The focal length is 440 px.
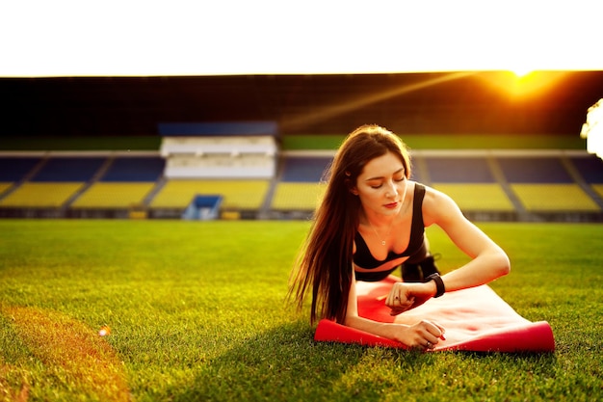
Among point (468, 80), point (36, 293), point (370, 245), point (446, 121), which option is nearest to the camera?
point (370, 245)

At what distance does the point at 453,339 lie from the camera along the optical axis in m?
2.13

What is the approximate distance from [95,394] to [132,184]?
23.6m

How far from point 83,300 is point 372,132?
2.58 m

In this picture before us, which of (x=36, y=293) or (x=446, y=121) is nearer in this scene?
(x=36, y=293)

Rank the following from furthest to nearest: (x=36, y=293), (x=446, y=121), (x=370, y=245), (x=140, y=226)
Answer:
1. (x=446, y=121)
2. (x=140, y=226)
3. (x=36, y=293)
4. (x=370, y=245)

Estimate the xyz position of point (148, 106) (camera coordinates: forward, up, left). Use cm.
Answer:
(2141, 456, 738)

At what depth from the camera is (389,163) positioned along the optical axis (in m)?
2.18

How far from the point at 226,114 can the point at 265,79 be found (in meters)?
4.24

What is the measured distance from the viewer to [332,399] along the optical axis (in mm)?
1536

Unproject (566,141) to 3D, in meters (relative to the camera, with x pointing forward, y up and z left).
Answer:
(23.34, 3.15, -13.99)

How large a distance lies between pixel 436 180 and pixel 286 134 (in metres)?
8.73

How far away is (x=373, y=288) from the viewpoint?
3.38 m

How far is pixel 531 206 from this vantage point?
1981 cm

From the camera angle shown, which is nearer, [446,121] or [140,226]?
[140,226]

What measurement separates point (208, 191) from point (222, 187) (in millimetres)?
812

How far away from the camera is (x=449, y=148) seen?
2441 centimetres

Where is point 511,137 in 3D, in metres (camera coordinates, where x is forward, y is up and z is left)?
(23.58, 3.38, -11.21)

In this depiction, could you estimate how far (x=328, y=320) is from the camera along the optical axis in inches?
89.9

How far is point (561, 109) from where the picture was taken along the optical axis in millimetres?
20250

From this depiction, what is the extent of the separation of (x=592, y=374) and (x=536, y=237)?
9.46m

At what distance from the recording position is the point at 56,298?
345 centimetres

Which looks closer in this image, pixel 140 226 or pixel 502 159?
pixel 140 226
